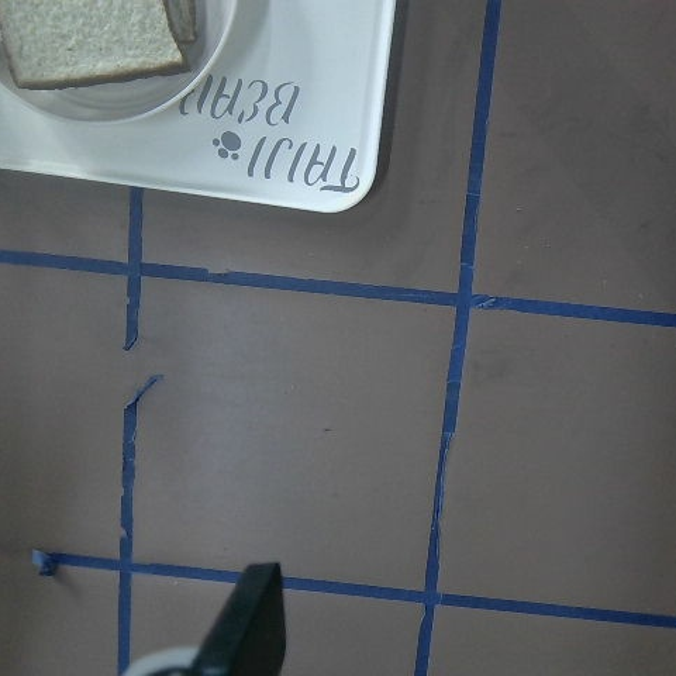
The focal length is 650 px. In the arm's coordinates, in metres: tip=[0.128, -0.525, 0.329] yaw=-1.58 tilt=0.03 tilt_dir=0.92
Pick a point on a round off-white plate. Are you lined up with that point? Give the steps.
Round off-white plate: pixel (119, 102)
Spot straight below the gripper: (457, 373)
Gap right in the image ≈ -0.239 m
Gap up in the image ≈ 0.201 m
Image right, in the arm's axes = (cos(yaw), sin(yaw)) = (cos(-1.58), sin(-1.58)) = (-0.009, -1.000)
Image up, in the arm's axes = (-sin(yaw), cos(yaw)) = (1.000, -0.009)
Move = gap right × image right + gap up × image up = -0.239 × (-0.009, -1.000) + 0.201 × (1.000, -0.009) = (0.203, 0.237) m
New position = tip + move = (0.128, -0.525) + (0.203, 0.237) = (0.331, -0.288) m
Length of the move = √(0.203² + 0.237²) = 0.312 m
Lined up (within 0.02 m)? 0.312 ≥ 0.02, so no
